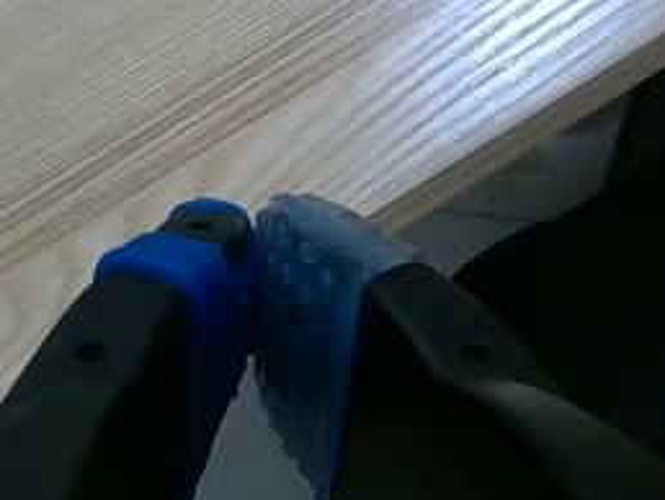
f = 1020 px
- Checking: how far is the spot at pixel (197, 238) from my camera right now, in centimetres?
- approximately 11 centimetres
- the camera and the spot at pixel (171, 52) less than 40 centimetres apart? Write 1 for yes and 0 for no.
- 1
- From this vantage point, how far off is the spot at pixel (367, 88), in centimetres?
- approximately 24 centimetres
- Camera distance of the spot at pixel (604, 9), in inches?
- approximately 9 inches
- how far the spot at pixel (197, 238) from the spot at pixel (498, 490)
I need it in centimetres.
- approximately 5 centimetres
